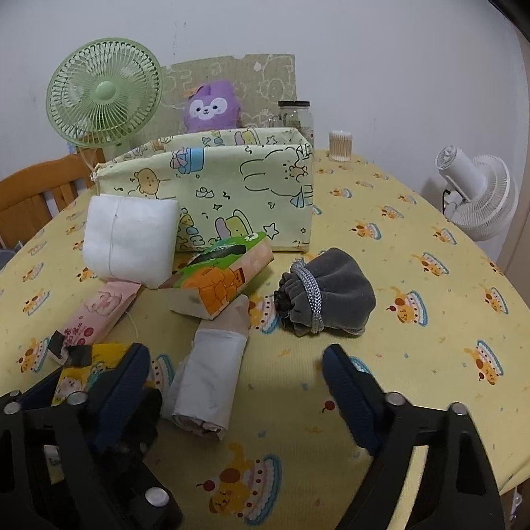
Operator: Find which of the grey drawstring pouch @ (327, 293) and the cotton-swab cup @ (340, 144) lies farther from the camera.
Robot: the cotton-swab cup
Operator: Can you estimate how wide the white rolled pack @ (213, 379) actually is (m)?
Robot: 0.031 m
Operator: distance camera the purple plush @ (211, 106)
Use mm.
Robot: 476 mm
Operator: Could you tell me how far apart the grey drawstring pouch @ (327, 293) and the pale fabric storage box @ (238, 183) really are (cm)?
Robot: 11.2 cm
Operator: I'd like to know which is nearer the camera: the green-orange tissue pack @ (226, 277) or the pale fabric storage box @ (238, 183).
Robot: the green-orange tissue pack
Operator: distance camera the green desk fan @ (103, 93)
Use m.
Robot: 0.288 m
